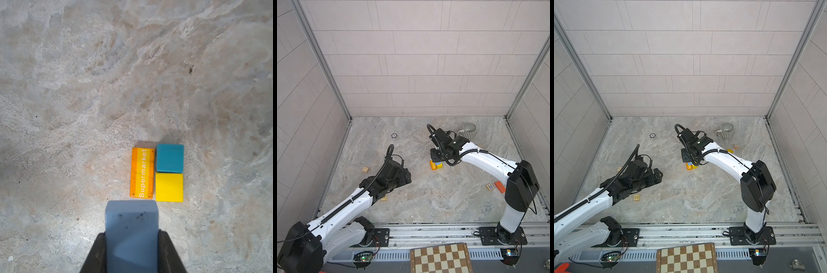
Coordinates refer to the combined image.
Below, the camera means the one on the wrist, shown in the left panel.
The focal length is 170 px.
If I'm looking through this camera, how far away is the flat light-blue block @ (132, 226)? ~8.7 cm.
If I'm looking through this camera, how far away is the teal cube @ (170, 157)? ~19.0 cm.
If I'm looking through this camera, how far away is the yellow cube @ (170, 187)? ~18.9 cm.
